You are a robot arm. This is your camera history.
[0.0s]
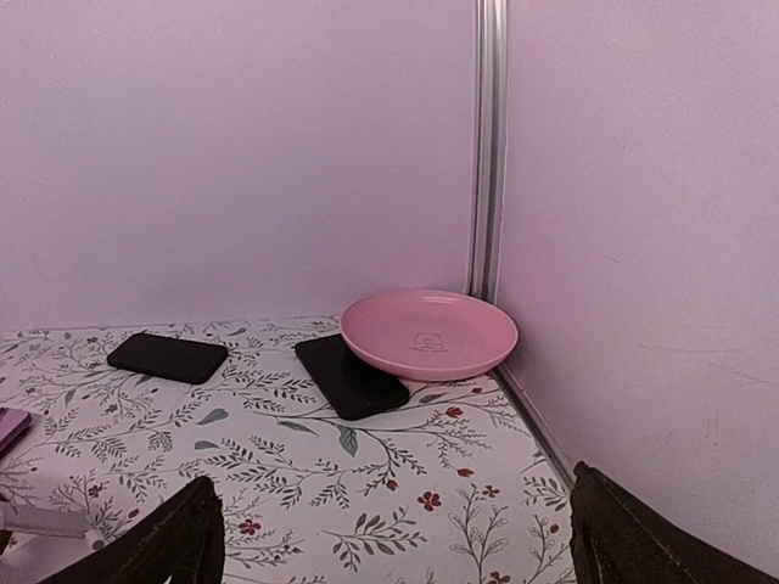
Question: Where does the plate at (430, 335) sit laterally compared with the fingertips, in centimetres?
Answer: Right: 4.5 cm.

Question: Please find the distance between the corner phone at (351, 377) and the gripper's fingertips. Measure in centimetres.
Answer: 31.2 cm.

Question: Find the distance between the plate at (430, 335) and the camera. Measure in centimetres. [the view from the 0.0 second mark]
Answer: 47.6 cm.

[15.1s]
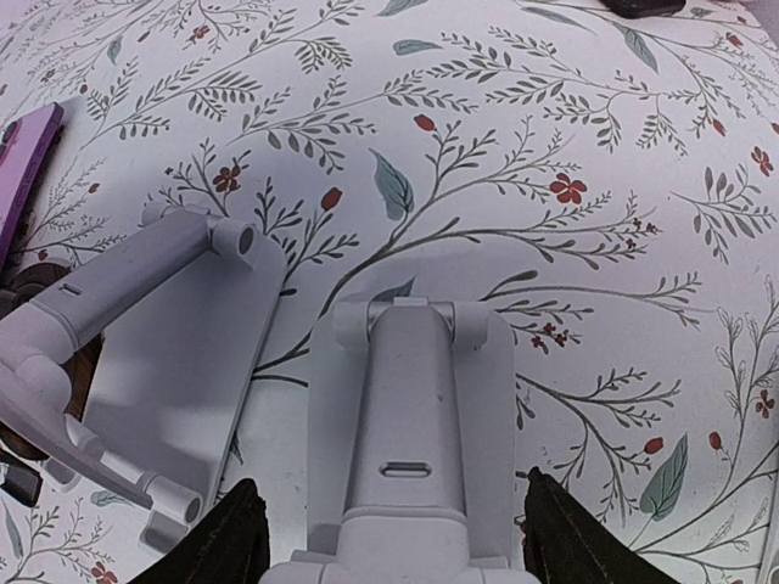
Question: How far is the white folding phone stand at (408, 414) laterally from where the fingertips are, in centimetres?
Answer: Right: 0.2 cm.

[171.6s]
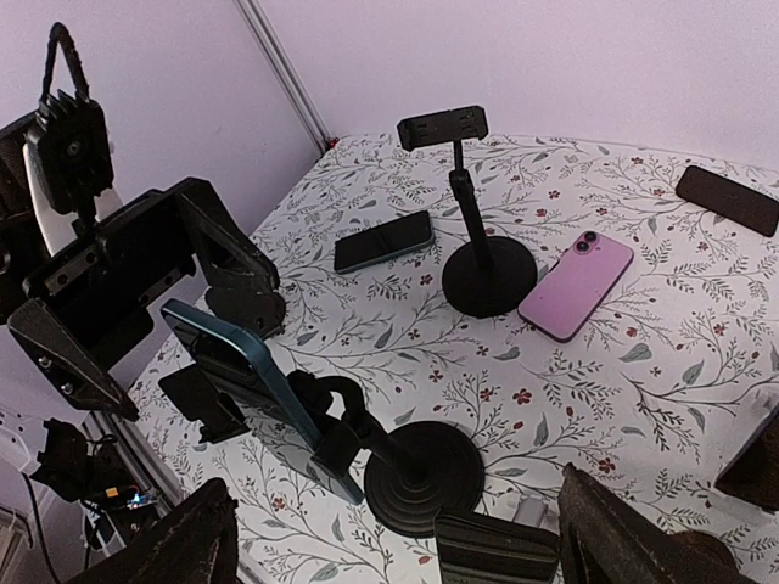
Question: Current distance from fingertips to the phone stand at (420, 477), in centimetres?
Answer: 27.2 cm.

